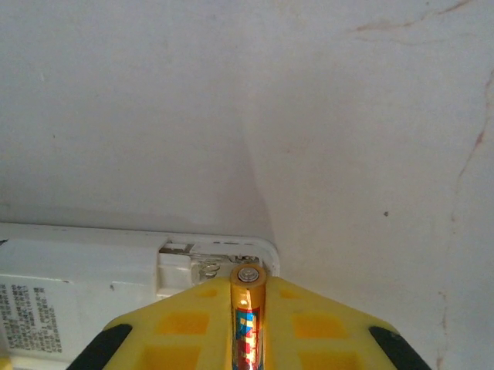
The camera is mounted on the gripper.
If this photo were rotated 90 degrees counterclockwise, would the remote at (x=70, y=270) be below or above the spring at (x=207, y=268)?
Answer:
Below.
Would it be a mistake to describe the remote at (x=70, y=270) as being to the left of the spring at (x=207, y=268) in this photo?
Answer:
No.
